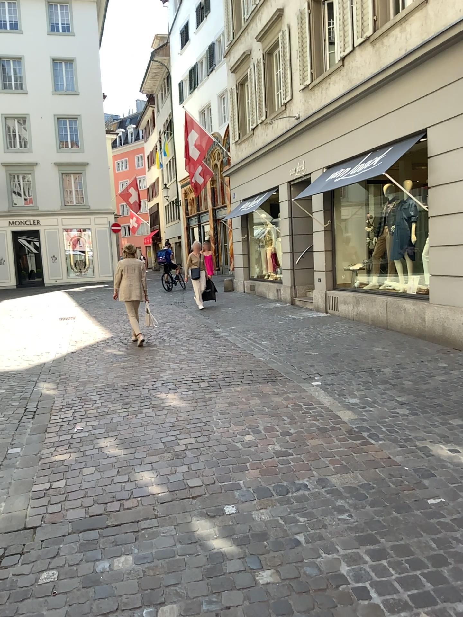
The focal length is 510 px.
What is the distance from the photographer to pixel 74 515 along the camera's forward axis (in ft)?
9.87

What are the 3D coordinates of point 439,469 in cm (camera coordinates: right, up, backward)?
(136, -107, -338)

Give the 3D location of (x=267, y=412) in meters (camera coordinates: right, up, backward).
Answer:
(0.31, -0.94, -4.59)

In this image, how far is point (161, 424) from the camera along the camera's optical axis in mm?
4387

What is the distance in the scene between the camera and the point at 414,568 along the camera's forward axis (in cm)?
236

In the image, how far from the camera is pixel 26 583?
2.41 metres

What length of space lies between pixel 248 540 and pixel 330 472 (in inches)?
36.3

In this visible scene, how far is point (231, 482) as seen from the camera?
329 cm

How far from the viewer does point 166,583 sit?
2346mm

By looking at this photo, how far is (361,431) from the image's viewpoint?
13.4 ft

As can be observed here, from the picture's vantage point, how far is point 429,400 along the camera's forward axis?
481cm

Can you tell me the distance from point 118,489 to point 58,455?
836 mm

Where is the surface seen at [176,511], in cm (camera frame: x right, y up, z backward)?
(-33, -118, -298)

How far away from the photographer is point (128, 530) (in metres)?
2.82
